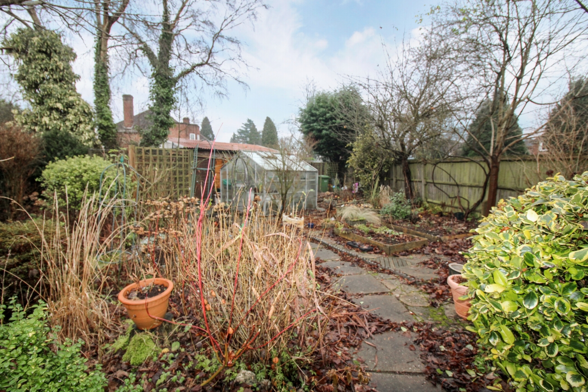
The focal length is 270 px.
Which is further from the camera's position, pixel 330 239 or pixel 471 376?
pixel 330 239

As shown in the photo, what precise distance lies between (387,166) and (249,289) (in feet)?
31.0

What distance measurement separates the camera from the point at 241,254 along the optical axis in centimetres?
203

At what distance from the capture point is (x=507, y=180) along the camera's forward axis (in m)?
6.27

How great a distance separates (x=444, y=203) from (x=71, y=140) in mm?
9830

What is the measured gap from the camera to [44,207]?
181 inches

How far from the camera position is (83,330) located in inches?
82.4

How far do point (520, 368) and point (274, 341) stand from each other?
1.32 meters

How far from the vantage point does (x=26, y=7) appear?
3.20 metres

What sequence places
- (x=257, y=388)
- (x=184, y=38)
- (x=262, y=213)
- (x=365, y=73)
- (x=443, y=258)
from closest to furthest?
(x=257, y=388) < (x=262, y=213) < (x=443, y=258) < (x=365, y=73) < (x=184, y=38)

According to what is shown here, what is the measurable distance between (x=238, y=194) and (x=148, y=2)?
6.23m

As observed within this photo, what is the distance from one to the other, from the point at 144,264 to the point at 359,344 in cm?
237

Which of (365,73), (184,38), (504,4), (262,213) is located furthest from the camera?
(184,38)

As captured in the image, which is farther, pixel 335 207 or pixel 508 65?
pixel 335 207

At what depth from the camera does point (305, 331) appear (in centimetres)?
198

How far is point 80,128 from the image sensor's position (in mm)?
8969

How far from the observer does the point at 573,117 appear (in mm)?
4906

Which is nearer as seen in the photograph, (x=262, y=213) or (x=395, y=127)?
(x=262, y=213)

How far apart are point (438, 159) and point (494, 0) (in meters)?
3.77

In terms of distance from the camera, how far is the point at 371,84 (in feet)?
24.7

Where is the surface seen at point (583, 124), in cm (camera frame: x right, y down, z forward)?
(568, -140, 527)

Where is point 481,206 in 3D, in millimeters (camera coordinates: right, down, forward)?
(4721, 266, 6754)

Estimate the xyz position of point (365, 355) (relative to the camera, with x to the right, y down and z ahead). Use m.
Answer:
(0.56, 1.25, 2.10)
